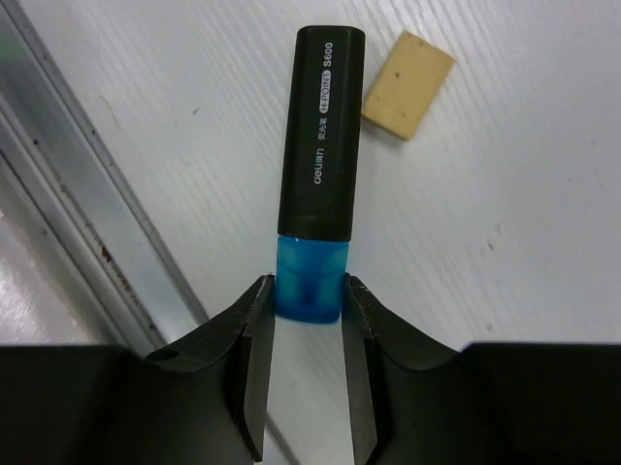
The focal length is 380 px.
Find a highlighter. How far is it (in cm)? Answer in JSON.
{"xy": [315, 215], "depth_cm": 13.3}
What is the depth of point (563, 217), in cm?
15.0
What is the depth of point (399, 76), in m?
0.134
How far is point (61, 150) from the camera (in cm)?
16.5
